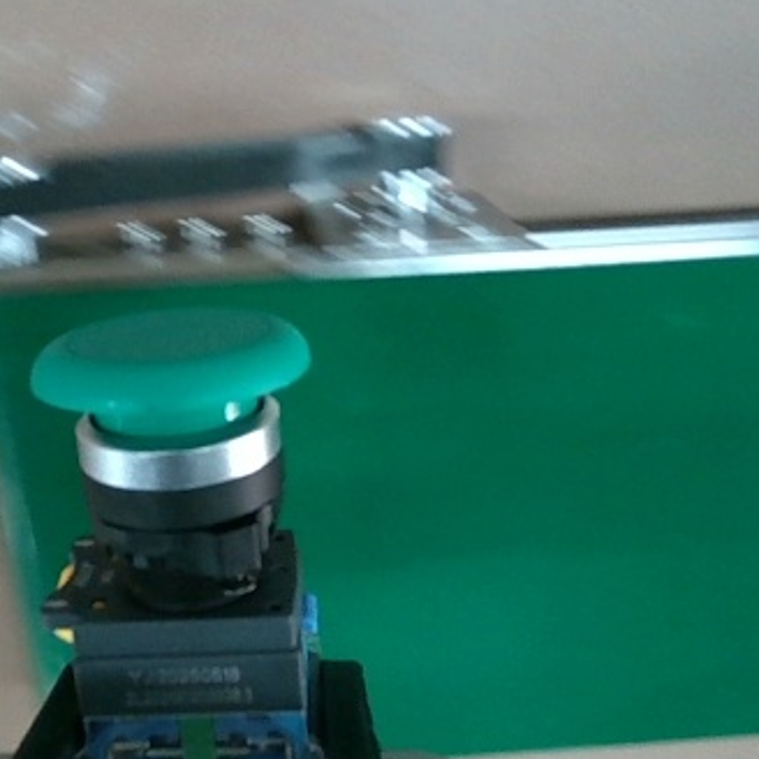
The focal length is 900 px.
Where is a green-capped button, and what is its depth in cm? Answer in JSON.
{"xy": [165, 373], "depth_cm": 11.8}
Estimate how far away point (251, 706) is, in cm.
12.7
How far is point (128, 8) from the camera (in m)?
0.243
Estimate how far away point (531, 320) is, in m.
0.208
